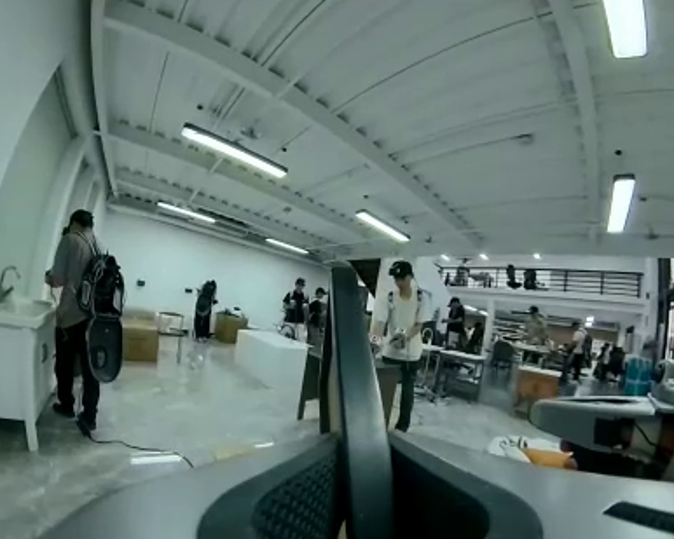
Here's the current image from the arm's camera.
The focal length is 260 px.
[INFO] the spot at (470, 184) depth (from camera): 294.7 cm.
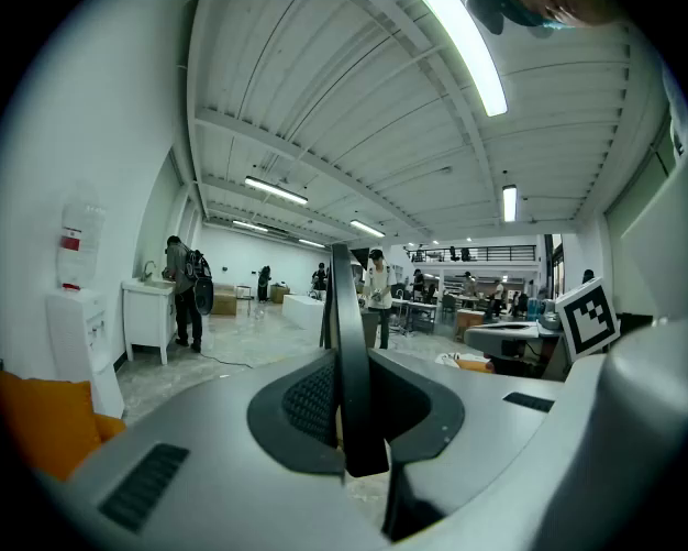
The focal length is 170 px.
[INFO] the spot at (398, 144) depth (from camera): 170.8 cm.
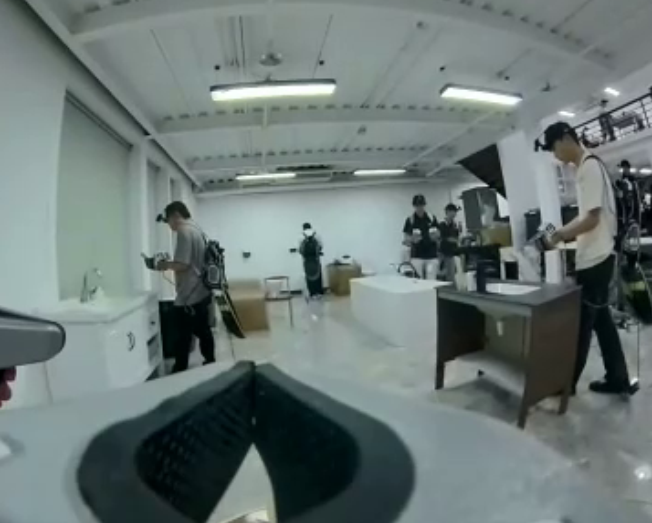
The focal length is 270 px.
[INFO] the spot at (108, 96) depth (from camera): 185.0 cm.
